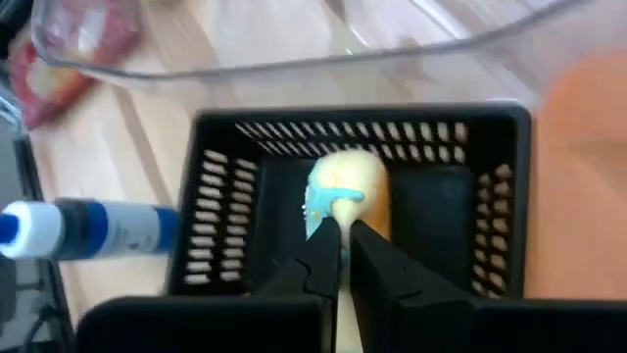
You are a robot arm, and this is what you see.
The black slotted basket seen at column 427, row 200 is at a depth of 169 mm.
From the viewpoint of this photo, the surface at column 275, row 136 is 181 mm away.
From where the picture was taken, the surface at column 610, row 26 is about 149 mm away.
The vector from the surface at column 421, row 22 to the surface at column 119, row 222 has a length of 213 mm.
The surface at column 119, row 222 has a depth from the camera of 186 mm.
Of the surface at column 526, row 181 and the surface at column 362, row 101, nearest the camera position is the surface at column 526, row 181.
